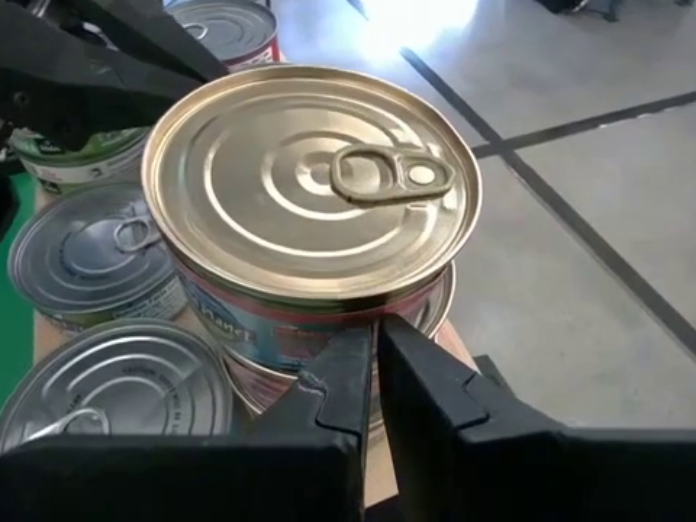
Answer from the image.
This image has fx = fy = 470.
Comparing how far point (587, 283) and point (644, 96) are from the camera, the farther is point (644, 96).
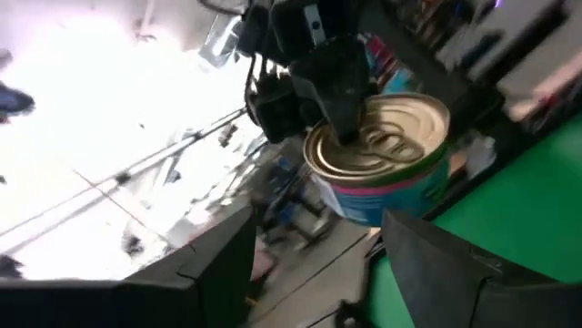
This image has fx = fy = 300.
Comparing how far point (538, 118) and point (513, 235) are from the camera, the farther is point (538, 118).
